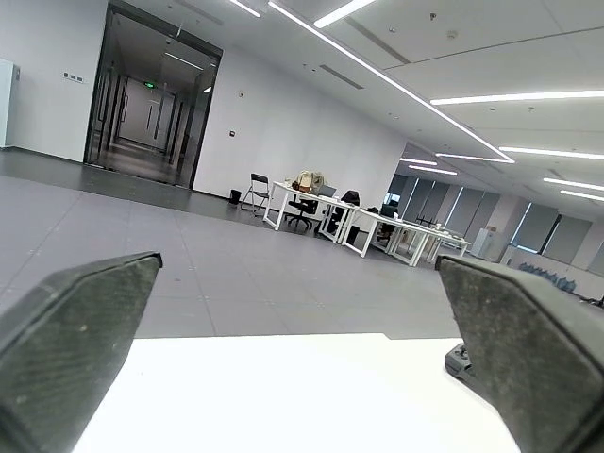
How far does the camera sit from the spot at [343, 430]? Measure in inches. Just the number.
13.9
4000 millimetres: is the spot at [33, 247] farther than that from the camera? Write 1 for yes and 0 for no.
0
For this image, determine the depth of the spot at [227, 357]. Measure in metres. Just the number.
0.411
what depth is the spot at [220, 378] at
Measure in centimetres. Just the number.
37.1
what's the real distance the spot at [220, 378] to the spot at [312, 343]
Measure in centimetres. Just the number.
18.5
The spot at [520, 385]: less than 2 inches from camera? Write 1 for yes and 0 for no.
0
